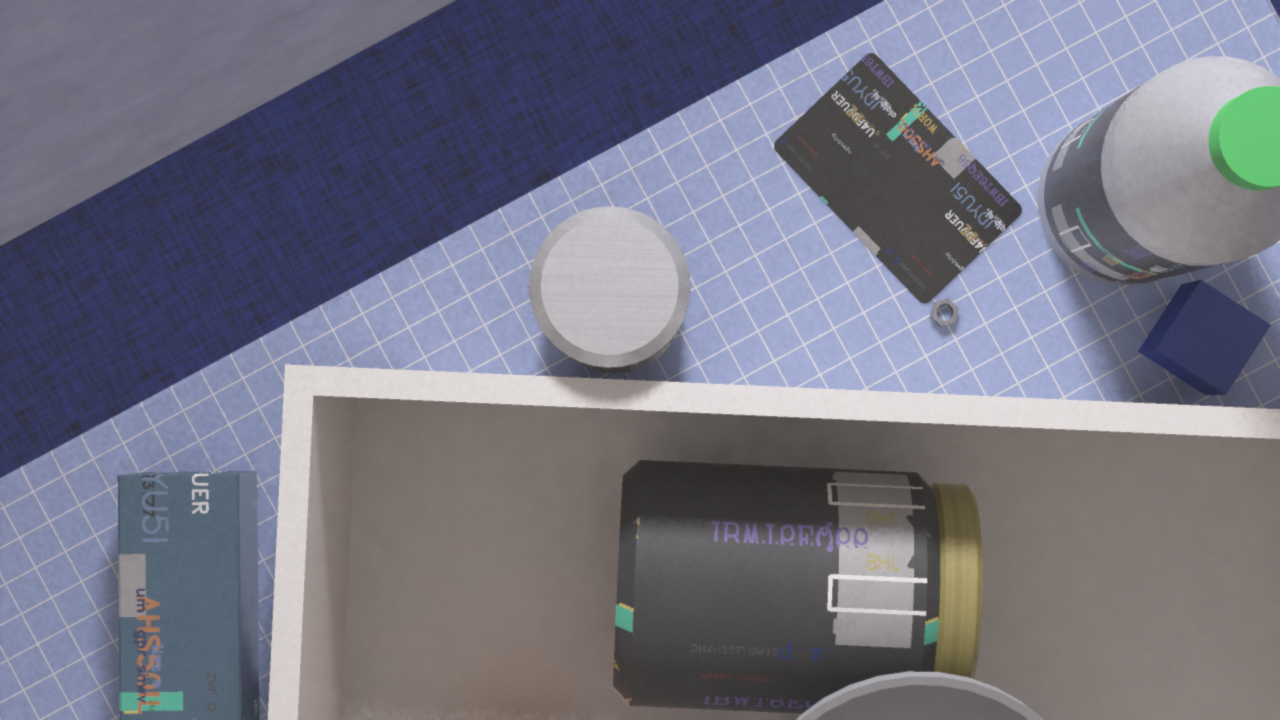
When you look at this picture and think about how far things are from the camera, which would you say is nearer, the bottle at pixel (x=1169, y=175) or the cube at pixel (x=1204, y=338)? bottle
Tell me the distance from the camera to the jar at pixel (x=789, y=583). I need it in centimeters. Digits only. 78.4
How far is the spot at (x=150, y=450) located from the jar at pixel (x=789, y=583)? I need it in centimeters. Digits only. 26.1
please estimate depth for the card at pixel (x=897, y=178)
I need it in centimeters. Digits only. 87.8
